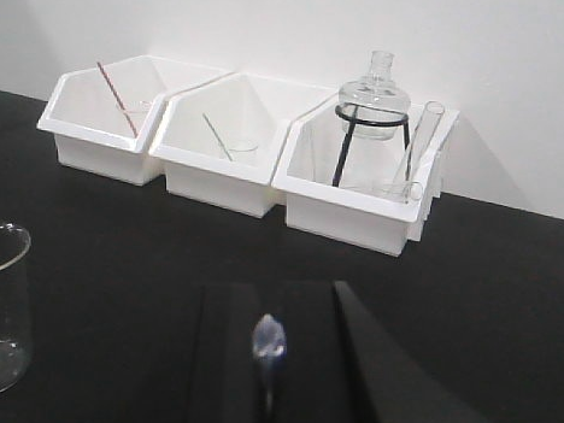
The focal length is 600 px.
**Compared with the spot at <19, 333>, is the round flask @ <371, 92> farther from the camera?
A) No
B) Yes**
B

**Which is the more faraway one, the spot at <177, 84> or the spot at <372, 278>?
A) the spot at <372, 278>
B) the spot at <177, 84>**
B

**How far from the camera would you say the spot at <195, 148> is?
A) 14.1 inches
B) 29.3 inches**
B

